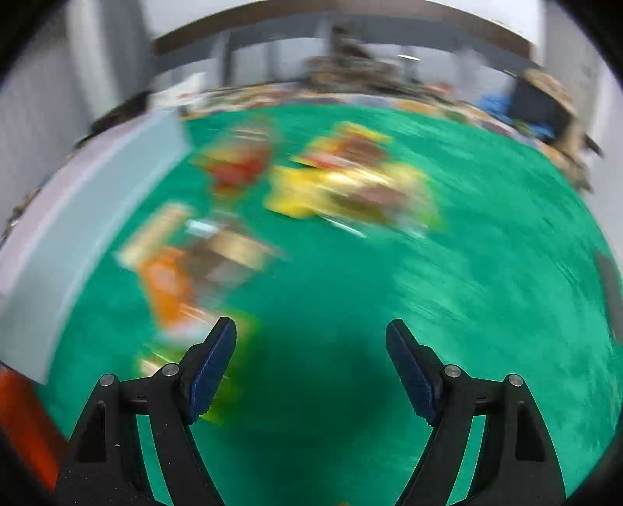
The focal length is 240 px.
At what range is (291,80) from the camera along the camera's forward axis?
979mm

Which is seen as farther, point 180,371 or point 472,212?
point 472,212

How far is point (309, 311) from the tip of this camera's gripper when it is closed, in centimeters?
4.2

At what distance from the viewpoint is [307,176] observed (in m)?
0.236

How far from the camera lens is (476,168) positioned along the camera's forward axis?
27.8cm

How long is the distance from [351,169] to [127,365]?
0.283m

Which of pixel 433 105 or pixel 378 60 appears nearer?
pixel 433 105

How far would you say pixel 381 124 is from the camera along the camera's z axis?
37.6 cm

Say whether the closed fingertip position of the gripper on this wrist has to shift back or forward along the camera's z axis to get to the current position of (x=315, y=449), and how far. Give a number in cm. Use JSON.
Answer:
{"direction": "back", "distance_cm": 1.9}

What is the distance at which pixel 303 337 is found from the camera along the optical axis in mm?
159

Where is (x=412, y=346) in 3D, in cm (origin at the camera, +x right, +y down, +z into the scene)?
(4.3, 3.7, 8.8)

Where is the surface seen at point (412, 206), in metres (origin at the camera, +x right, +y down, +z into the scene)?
(0.098, -0.048, 0.206)

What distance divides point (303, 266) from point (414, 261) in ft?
0.308

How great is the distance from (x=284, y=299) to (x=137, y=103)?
1.931m

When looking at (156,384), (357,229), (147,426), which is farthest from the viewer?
(357,229)

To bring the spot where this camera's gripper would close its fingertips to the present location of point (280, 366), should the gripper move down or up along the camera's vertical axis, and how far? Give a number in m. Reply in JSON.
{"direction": "down", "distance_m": 0.036}

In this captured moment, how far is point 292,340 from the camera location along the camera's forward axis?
0.158 meters

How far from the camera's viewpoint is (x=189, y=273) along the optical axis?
196 mm

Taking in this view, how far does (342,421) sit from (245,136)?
280mm

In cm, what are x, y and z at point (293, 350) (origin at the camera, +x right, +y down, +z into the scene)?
(-1.0, 6.3, 15.4)

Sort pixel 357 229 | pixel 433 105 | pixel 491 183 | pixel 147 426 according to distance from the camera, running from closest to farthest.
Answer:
1. pixel 147 426
2. pixel 357 229
3. pixel 491 183
4. pixel 433 105

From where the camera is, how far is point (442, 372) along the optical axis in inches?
2.71

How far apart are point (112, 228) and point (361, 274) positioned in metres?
0.341

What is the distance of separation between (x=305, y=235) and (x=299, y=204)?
3.3cm

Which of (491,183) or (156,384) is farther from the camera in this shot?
(491,183)

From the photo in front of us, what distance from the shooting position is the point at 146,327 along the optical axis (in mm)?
169

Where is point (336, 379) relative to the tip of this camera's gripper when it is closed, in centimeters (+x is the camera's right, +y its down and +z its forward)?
(1.7, 4.1, 0.9)
